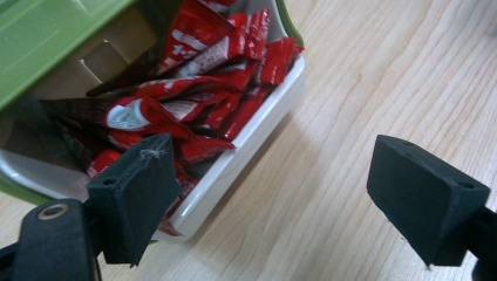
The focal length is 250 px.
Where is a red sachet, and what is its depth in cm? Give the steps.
Location: (199, 27)
Opposite edges: (175, 19), (197, 53)
Apparent size = √((197 − 175)² + (53 − 19)²) = 40 px
True size ≈ 2.0 cm
Distance = focal length × true size / apparent size = 250 × 2.0 / 40 = 12.5 cm
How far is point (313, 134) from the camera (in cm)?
19.4
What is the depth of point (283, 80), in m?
0.14
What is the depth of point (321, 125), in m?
0.20
